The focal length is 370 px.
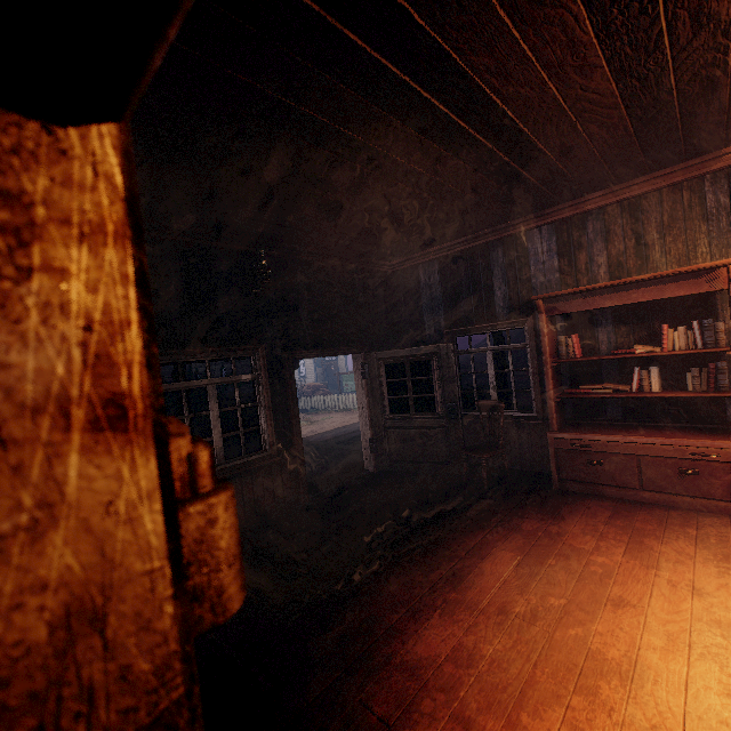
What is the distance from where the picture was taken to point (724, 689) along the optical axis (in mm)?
2070

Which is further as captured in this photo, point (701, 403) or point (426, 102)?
point (701, 403)

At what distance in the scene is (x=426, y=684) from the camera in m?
2.31

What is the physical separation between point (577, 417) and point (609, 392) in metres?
0.69

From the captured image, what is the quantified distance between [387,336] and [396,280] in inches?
45.5

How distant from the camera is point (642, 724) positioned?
6.34 ft

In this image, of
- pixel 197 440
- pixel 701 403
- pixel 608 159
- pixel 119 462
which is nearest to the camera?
pixel 119 462

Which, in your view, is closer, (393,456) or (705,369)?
(705,369)

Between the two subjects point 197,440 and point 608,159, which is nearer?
point 197,440

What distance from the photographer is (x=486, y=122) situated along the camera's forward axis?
3086 mm

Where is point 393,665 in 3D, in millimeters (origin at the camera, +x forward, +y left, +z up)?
(2473, -189, -2028)

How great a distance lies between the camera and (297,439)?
5.46 m

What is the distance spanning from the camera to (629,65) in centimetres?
261

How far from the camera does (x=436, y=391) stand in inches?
241

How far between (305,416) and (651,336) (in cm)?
1771

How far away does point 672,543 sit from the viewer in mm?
3508

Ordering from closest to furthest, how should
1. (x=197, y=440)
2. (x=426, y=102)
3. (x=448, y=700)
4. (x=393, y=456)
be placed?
(x=197, y=440), (x=448, y=700), (x=426, y=102), (x=393, y=456)

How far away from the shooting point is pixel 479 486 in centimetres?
548

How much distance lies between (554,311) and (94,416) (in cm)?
556

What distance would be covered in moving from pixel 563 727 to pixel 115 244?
293cm

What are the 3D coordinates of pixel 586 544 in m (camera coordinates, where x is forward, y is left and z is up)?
(3.65, -2.21, -1.78)

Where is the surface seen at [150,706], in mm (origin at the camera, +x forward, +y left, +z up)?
(226, 133, -211)

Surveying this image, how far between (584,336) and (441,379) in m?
2.14
